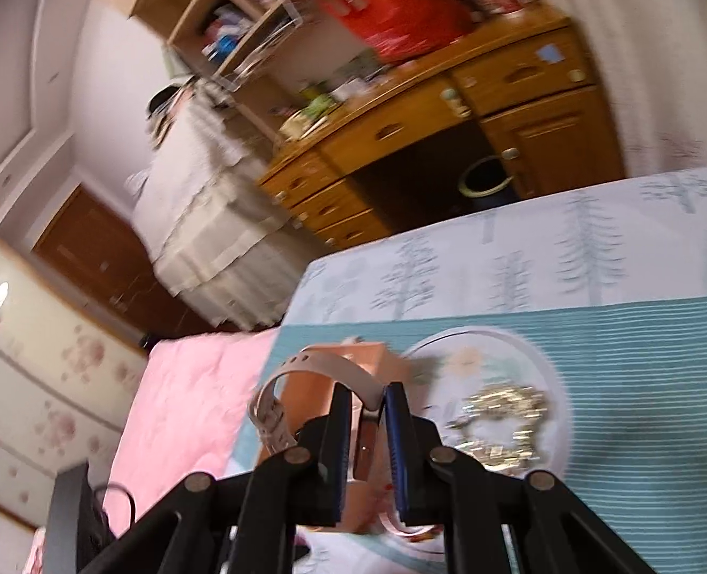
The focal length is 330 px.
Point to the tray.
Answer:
(361, 361)

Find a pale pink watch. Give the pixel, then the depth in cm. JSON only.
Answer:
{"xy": [327, 362], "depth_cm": 12.2}

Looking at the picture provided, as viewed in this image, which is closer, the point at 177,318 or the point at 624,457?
the point at 624,457

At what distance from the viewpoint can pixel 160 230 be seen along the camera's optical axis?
1872 mm

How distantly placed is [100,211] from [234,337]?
3.041 metres

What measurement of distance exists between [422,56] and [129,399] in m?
3.032

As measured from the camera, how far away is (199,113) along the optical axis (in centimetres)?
114.0

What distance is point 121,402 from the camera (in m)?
2.143

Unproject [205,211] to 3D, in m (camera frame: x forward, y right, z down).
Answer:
(1.388, -0.688, -0.358)

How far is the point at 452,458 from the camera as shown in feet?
0.246

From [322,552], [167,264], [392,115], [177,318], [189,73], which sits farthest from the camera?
[177,318]

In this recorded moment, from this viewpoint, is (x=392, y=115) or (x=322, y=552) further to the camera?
(x=392, y=115)

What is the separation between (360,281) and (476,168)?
3.153ft

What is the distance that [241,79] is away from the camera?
3.321 ft

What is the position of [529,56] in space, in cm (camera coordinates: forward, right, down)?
(52.6, 39.0, -53.7)

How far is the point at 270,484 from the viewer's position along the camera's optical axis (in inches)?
2.58

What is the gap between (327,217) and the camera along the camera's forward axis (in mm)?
1263

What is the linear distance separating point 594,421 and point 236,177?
1.424 metres

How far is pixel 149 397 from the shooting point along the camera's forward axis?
4.642 ft
